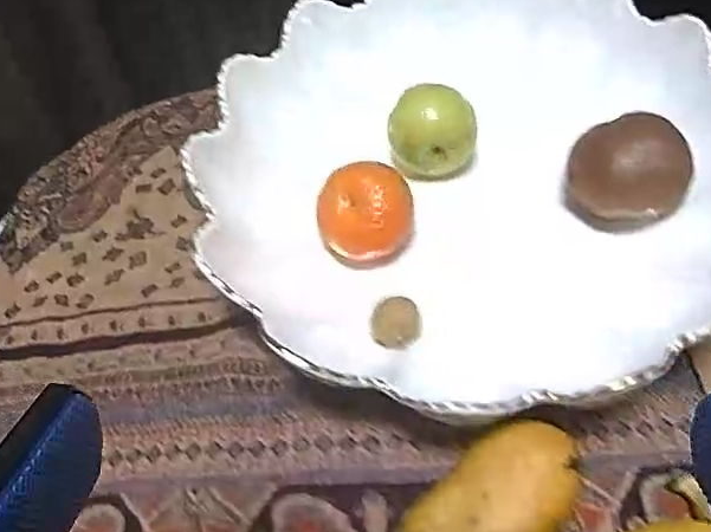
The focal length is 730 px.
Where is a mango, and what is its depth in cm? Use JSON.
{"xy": [489, 503], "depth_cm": 24.8}
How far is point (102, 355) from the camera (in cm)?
33.8
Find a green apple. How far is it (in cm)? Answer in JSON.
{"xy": [432, 129], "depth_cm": 37.4}
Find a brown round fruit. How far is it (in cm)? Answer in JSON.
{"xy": [629, 169], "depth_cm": 33.5}
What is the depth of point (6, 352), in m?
0.34
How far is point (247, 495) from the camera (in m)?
0.29
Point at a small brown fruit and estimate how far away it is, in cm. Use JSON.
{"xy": [396, 322], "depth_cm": 31.9}
